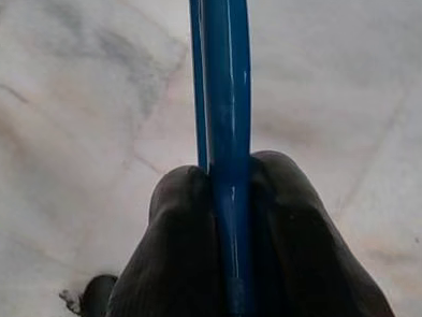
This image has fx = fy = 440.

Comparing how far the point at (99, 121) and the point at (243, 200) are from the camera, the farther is the point at (99, 121).
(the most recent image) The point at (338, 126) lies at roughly 68.9 centimetres from the camera.
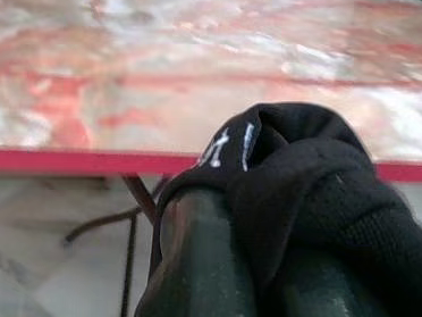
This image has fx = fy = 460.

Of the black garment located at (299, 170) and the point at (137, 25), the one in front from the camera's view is the black garment located at (299, 170).
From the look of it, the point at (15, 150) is 31.6 centimetres from the camera.
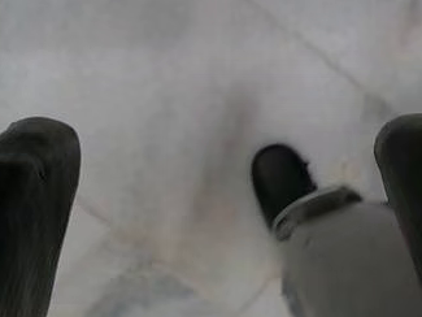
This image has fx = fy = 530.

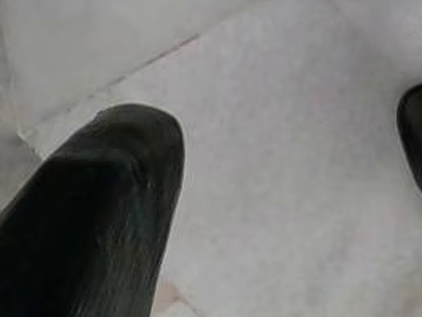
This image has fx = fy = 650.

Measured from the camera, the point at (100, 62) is 65.4 centimetres away.
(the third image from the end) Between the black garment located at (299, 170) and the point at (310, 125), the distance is 5.1 centimetres.
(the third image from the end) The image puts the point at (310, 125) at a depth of 11.7 centimetres.
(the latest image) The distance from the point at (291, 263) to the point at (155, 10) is 27.8 centimetres.
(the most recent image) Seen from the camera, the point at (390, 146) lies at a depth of 60.5 centimetres.
